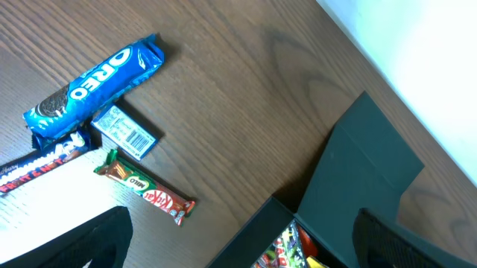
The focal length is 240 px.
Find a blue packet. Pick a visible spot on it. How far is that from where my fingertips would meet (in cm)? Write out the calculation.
Where the fingertips would meet: at (237, 219), depth ≈ 9.5 cm
Blue packet: at (109, 79), depth ≈ 28.8 cm
Ahead = object depth - fingertip depth = 28.8 - 9.5 = 19.3 cm
Right of the fingertips ≈ -15.5 cm
Down from the fingertips ≈ -9.9 cm
Straight-line distance = √(ahead² + right² + down²) = √(19.3² + (-15.5)² + (-9.9)²) = 26.7 cm
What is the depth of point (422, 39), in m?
0.337
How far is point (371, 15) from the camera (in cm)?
35.8
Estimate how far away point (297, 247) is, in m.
0.358
